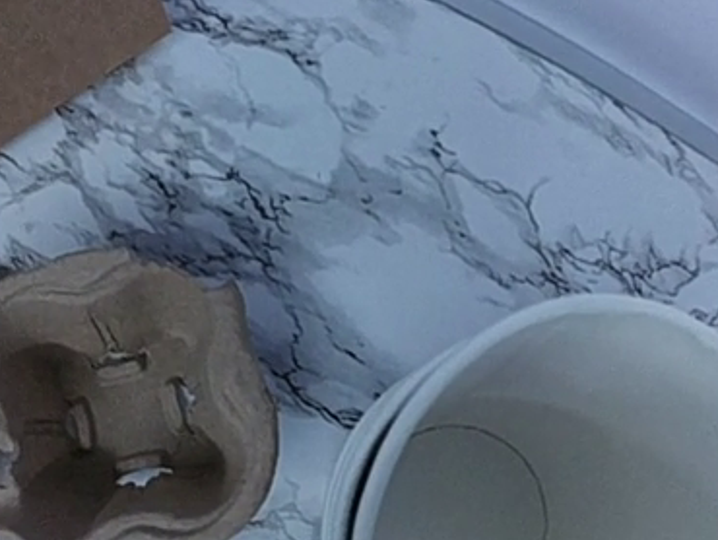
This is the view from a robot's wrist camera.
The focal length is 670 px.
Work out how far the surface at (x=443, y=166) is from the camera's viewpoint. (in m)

0.293 meters

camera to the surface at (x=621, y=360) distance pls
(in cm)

12.6 centimeters

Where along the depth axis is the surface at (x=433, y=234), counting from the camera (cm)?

28.3 centimeters

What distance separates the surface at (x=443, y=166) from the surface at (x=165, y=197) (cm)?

12.1 centimeters

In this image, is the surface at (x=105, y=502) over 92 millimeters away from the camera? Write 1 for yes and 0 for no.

1

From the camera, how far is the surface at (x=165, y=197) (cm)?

26.9 centimeters

